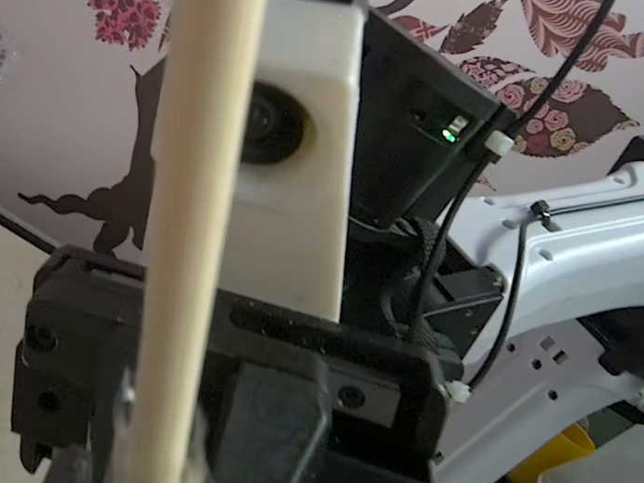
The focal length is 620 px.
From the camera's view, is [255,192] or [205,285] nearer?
[205,285]

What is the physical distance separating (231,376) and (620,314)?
367 mm

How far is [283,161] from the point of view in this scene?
0.118 m

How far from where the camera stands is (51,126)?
28.39 inches

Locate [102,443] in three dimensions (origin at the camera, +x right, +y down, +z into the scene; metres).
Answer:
(-0.043, 0.037, 0.121)

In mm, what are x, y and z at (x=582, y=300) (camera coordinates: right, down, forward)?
(116, 22, 364)

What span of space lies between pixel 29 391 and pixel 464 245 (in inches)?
8.49

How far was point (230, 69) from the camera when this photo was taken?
46 millimetres

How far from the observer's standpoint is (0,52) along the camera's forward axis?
16.17 inches

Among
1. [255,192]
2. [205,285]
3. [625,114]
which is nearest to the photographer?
[205,285]

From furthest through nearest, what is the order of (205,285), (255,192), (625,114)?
1. (625,114)
2. (255,192)
3. (205,285)

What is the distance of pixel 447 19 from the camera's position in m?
0.704

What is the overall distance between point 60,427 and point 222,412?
6.0cm

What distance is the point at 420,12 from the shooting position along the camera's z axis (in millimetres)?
698

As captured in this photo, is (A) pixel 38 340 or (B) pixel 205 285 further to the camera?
(A) pixel 38 340

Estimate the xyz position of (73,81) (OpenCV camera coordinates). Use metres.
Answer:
(-0.295, -0.179, 0.697)

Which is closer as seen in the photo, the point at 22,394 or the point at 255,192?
the point at 255,192

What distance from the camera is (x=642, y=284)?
1.275 ft

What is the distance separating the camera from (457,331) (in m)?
0.293

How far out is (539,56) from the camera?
73.2 centimetres

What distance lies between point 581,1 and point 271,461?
68.8cm

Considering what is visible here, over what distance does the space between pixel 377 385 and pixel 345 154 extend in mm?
67
